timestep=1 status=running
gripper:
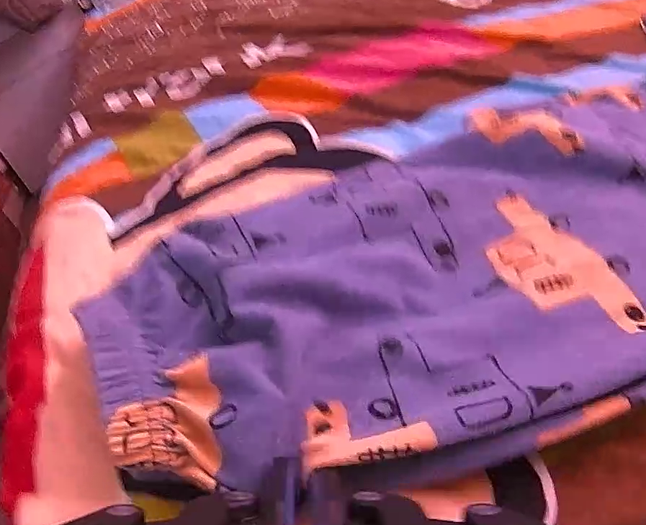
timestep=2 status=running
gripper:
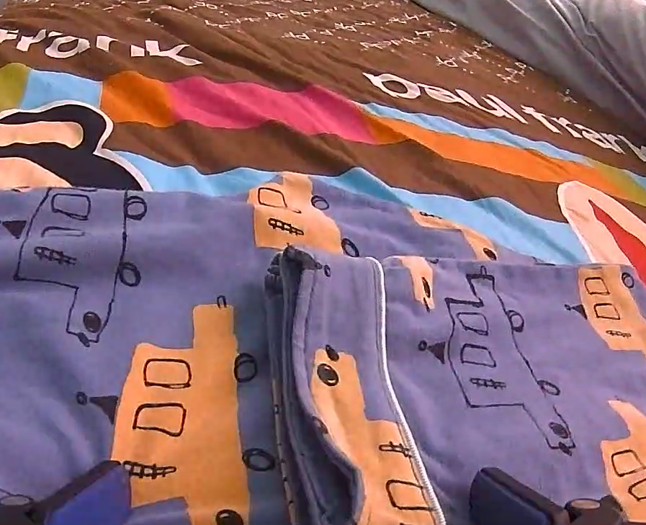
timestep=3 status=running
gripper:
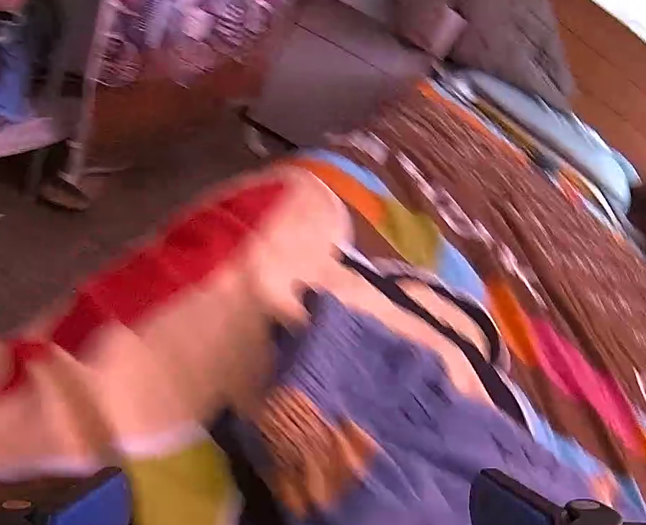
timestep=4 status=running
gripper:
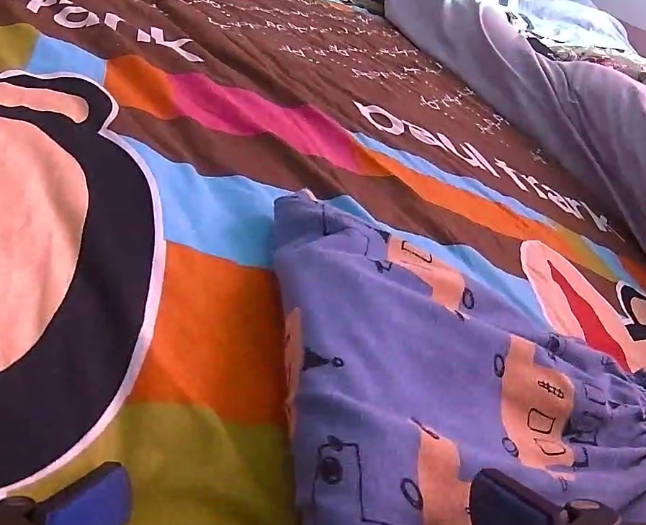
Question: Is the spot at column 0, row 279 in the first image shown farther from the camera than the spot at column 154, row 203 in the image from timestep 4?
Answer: Yes

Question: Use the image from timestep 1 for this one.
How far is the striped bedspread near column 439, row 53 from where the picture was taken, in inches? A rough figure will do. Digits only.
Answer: 17

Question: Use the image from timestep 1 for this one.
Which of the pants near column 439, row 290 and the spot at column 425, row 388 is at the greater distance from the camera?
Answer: pants near column 439, row 290

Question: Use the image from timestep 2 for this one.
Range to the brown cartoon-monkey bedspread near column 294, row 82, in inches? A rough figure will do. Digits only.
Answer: 18

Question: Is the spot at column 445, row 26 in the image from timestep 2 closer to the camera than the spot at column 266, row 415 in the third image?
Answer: No

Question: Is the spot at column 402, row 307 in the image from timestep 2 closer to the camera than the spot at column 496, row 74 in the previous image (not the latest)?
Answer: Yes

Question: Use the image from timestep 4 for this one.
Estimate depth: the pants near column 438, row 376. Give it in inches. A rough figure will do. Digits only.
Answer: 8

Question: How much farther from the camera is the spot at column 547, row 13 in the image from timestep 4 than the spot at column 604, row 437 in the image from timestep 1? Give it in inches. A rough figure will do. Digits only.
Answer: 45

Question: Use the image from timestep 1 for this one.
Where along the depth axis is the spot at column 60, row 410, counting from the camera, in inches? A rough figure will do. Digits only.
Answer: 9

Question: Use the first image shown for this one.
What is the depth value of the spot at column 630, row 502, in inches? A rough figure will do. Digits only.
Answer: 5

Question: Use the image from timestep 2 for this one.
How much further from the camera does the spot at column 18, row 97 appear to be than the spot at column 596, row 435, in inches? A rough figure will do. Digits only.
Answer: 6

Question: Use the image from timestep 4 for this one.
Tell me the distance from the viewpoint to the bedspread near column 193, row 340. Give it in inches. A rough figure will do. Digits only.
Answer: 8

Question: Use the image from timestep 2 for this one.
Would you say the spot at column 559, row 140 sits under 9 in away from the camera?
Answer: No

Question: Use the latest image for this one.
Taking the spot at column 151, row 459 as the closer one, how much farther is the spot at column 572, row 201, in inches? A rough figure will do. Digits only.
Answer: 21

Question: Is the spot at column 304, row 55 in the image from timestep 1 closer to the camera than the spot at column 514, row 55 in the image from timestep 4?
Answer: Yes

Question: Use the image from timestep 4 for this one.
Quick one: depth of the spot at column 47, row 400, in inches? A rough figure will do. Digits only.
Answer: 6

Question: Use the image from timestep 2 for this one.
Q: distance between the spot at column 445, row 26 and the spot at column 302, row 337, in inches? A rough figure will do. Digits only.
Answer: 36

